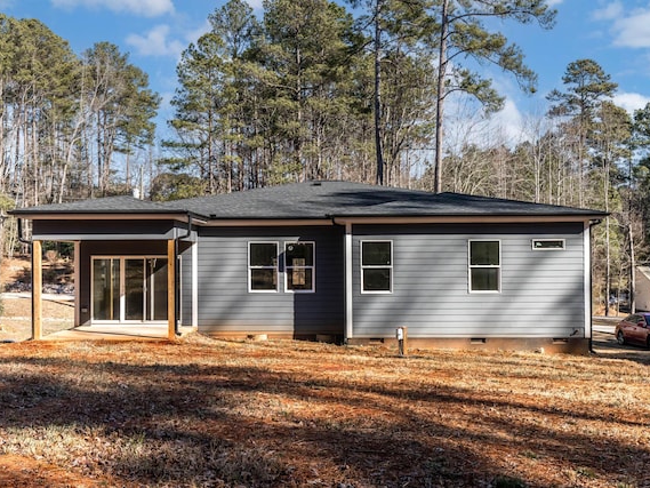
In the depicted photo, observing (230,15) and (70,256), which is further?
(70,256)

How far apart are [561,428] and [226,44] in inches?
1085

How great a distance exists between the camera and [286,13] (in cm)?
2624

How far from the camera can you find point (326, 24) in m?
26.0

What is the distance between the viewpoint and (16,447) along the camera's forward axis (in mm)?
4324

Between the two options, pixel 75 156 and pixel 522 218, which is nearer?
pixel 522 218

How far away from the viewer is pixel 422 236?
11.9 metres

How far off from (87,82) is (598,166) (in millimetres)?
39264

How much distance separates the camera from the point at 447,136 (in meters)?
31.6

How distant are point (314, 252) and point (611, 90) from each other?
37.2m

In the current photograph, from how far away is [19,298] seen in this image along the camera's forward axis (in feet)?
81.8

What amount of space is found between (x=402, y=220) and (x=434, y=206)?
3.50 feet

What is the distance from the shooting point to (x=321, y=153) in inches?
1117

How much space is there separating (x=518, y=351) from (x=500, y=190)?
22383 mm

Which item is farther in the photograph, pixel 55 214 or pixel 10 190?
pixel 10 190

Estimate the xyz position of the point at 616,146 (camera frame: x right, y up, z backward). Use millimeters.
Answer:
(23664, 7893, -42248)

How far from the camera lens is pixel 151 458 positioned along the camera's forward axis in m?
4.14

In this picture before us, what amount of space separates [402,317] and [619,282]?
28.5 metres

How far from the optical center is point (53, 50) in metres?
33.5

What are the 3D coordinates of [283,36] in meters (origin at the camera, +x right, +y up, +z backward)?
(-2.16, 10.89, -26.92)

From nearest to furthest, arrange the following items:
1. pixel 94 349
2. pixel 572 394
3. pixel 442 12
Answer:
1. pixel 572 394
2. pixel 94 349
3. pixel 442 12

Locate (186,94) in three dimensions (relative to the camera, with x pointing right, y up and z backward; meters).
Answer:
(-7.14, 7.73, -26.46)

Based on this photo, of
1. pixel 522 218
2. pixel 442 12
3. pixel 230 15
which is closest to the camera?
pixel 522 218
